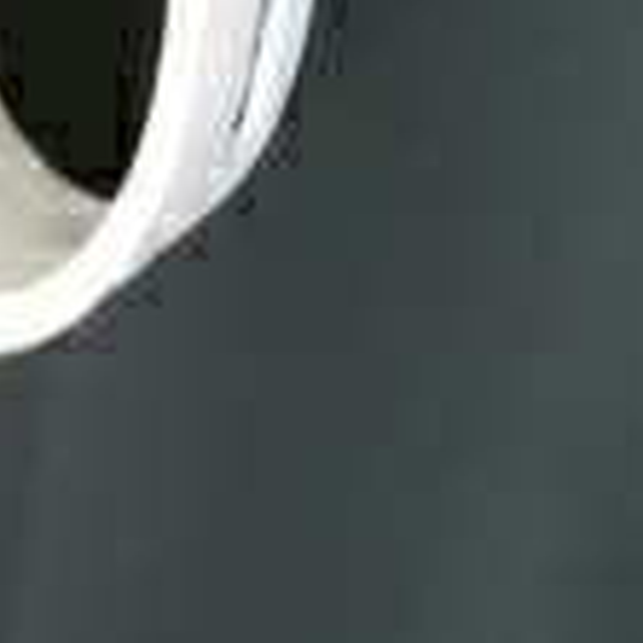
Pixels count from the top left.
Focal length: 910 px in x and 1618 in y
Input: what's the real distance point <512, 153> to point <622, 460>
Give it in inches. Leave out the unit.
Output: 2.1
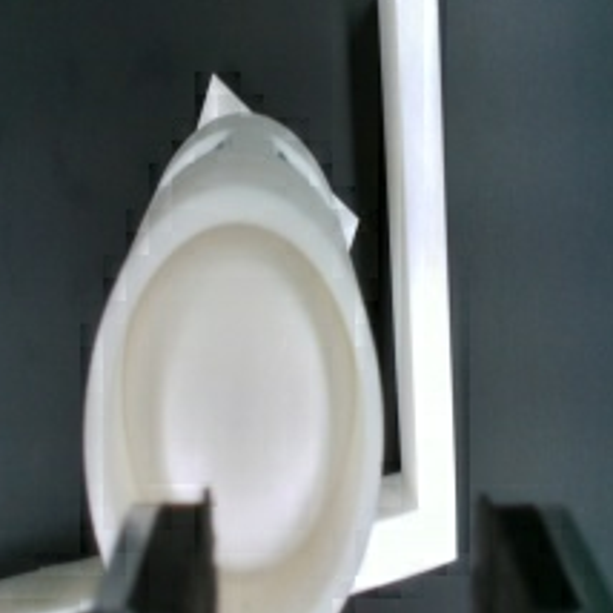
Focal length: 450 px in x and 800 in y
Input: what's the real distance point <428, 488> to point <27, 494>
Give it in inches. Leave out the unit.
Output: 8.3
